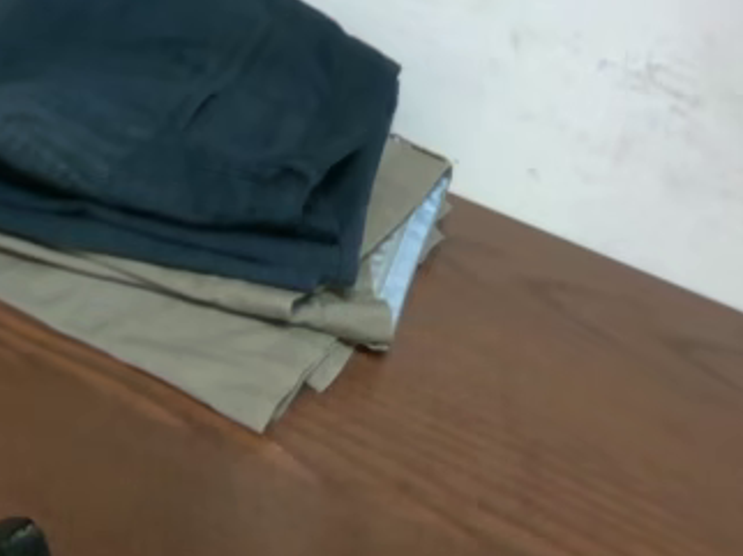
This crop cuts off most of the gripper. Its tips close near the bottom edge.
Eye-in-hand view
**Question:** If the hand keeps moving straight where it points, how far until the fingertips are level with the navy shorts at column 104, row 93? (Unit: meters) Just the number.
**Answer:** 0.345

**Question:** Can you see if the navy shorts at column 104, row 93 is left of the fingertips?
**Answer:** Yes

